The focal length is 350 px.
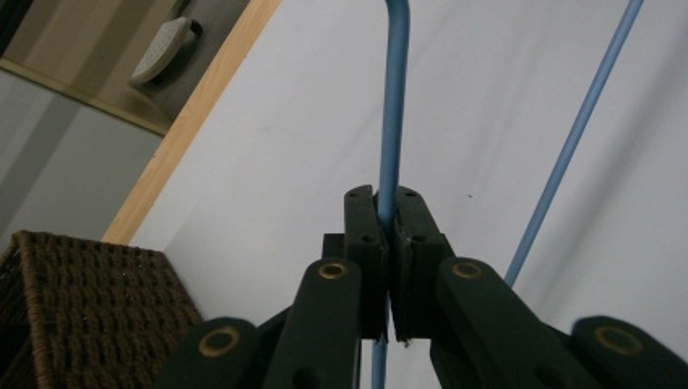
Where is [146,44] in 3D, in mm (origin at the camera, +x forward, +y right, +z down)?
(1184, -669, -509)

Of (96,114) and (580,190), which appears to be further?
(96,114)

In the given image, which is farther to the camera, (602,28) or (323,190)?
(323,190)

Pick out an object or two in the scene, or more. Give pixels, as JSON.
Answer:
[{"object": "wire", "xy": [388, 201]}]

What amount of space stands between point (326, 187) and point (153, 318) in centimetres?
16.9

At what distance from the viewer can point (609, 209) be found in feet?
0.591

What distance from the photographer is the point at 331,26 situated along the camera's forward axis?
0.326m

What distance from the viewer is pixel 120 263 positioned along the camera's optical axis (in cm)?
30.8

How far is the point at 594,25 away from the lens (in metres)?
0.207

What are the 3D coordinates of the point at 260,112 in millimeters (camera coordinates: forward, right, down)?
(347, -83, -81)

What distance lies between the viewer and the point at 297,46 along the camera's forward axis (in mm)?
343

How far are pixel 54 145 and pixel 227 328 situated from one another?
1.383 metres

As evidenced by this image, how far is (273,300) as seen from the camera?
0.911 feet

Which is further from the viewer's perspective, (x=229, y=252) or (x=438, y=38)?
(x=229, y=252)

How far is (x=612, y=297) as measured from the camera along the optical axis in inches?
6.70

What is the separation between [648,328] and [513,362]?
0.167 m

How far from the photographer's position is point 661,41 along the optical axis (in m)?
0.187

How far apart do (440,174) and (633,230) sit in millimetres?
105
